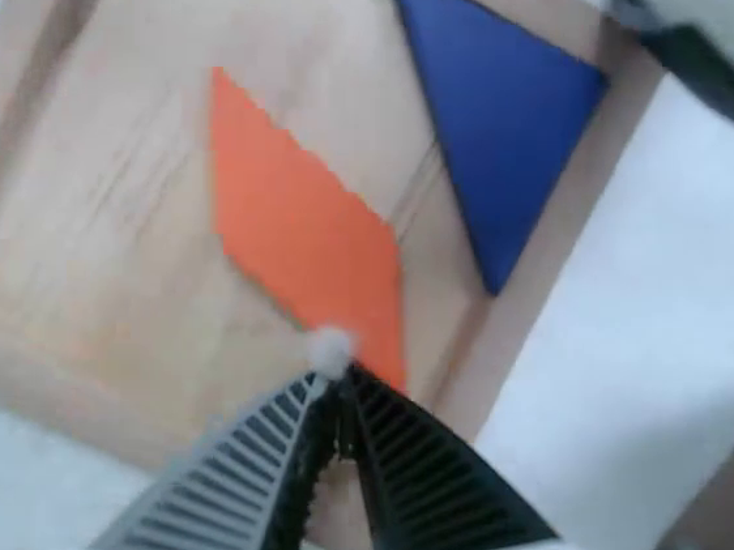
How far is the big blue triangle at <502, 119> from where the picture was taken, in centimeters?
~11.8 centimeters
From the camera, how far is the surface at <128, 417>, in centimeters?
~12.7 centimeters
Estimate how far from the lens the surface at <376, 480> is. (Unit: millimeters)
~92 millimeters
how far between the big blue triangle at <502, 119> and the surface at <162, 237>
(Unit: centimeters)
~7.4 centimeters
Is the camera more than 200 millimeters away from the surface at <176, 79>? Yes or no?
No
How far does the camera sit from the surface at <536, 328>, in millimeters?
~128 millimeters
